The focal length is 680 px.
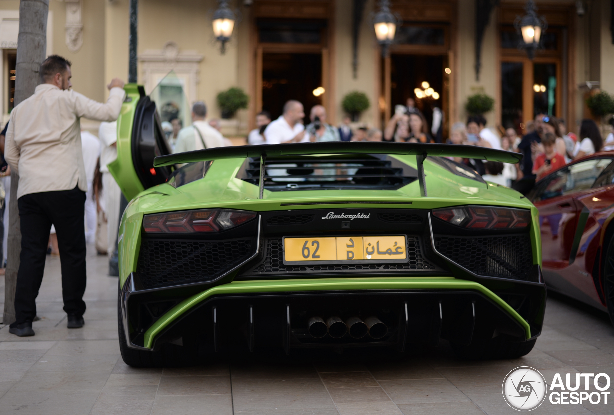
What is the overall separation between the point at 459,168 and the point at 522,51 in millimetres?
12943

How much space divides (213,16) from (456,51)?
5.82 metres

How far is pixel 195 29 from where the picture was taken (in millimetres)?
14453

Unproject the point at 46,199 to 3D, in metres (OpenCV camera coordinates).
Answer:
(-1.73, -0.05, 4.50)

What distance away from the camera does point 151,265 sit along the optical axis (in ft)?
10.4

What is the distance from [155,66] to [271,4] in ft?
9.92

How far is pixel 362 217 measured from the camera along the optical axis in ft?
10.2

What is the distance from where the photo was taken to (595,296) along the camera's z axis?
471 cm

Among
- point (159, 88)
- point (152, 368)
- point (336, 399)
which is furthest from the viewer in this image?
point (159, 88)

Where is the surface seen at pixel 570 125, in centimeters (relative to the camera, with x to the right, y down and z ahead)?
(628, -196, 1612)

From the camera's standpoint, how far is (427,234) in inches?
124

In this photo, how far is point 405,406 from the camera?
2988mm

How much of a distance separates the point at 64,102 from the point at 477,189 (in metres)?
2.84

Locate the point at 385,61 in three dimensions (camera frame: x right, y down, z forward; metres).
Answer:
(1.80, -3.34, 15.47)

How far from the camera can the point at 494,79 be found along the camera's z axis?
51.2 feet

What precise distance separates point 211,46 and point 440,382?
12188 millimetres

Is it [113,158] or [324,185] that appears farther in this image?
[113,158]

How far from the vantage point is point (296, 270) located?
3.10 meters

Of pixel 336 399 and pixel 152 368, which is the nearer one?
pixel 336 399

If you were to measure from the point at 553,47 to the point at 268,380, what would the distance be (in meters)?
15.1

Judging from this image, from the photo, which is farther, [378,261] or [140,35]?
[140,35]

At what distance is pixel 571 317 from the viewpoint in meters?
5.10

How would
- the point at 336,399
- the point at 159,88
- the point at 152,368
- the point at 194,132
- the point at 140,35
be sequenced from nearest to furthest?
the point at 336,399 < the point at 152,368 < the point at 159,88 < the point at 194,132 < the point at 140,35
